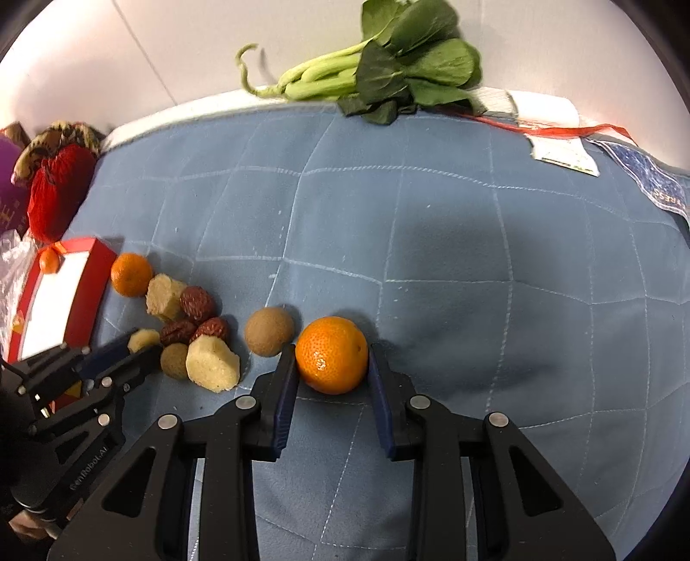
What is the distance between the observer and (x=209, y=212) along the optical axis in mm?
177

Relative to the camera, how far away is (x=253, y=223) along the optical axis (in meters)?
0.164

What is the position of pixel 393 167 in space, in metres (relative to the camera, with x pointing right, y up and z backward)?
(0.040, 0.075, -0.157)

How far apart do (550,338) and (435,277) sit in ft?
0.242

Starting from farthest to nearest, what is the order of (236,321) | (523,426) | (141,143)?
(141,143) → (236,321) → (523,426)

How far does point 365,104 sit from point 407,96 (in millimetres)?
34

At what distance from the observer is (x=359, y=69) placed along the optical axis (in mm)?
153

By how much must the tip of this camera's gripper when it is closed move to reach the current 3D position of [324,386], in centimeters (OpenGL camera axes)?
(-0.4, -0.7, 2.5)

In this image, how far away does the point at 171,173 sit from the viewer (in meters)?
0.207

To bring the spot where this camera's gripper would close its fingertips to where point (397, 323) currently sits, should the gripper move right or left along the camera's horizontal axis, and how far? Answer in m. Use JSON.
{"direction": "right", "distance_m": 0.031}

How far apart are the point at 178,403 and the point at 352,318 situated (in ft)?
0.392

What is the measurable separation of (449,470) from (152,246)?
23.1 centimetres

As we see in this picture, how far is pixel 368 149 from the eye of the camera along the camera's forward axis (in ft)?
0.552

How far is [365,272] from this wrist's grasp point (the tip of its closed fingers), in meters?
0.046

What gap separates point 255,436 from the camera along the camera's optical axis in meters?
0.067

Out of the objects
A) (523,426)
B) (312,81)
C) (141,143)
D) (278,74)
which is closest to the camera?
(523,426)

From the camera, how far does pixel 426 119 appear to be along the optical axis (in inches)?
6.70

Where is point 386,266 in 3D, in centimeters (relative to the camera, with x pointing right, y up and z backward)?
(2.8, 0.9, -13.5)

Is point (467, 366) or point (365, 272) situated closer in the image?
point (467, 366)

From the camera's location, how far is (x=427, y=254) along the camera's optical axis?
0.132m

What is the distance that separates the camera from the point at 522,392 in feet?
0.316

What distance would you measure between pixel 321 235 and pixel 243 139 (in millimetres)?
133

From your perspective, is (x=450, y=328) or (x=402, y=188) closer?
(x=450, y=328)

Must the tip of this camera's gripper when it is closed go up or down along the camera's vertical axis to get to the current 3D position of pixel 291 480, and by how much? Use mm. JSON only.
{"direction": "down", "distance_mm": 59}

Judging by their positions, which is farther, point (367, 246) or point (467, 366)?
point (367, 246)

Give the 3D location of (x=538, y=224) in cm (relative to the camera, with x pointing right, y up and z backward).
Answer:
(12.5, 3.5, -12.1)

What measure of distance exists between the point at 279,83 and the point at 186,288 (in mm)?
214
